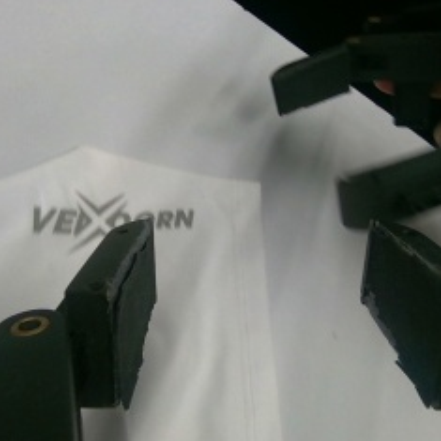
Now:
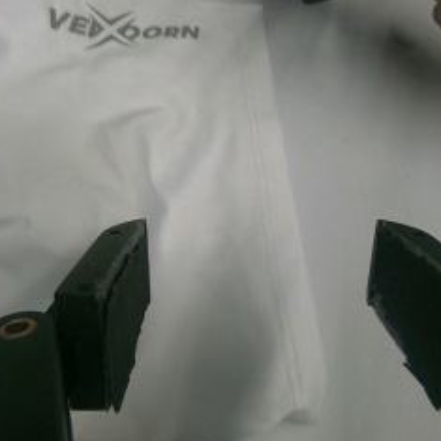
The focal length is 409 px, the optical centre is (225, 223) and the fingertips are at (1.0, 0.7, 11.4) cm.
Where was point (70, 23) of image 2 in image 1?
[55, 221]
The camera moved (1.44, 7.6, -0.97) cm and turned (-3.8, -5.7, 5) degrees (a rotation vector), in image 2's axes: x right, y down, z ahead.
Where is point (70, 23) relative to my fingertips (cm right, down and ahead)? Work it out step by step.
Match in image 1: (55, 221)
Lens distortion: small
With the camera's turn undone = (55, 221) rotated by (3.8, 5.7, -5) degrees = (100, 207)
Shift in y = 207 - 23 = 184 px
Pixels from centre = 207 - 223 = -16 px
Depth = (focal length · move down - pixels from centre · move ahead) / shift = (409 · 7.6 - (-16) · (-0.97)) / 184 = (3108.4 - 15.52) / 184 = 3092.88 / 184 = 16.8 cm
Right of the camera = (x - centre x) · depth / focal length = (70 - 225) · 16.8 / 409 = -6.4 cm
Down from the camera = (y - centre y) · depth / focal length = (23 - 223) · 16.8 / 409 = -8.2 cm
Offset = (right, down, depth) - fingertips = (-6.4, -8.2, 16.8) - (1.0, 0.7, 11.4) = (-7.4, -8.9, 5.4) cm
Is that point where the fingertips would close? no
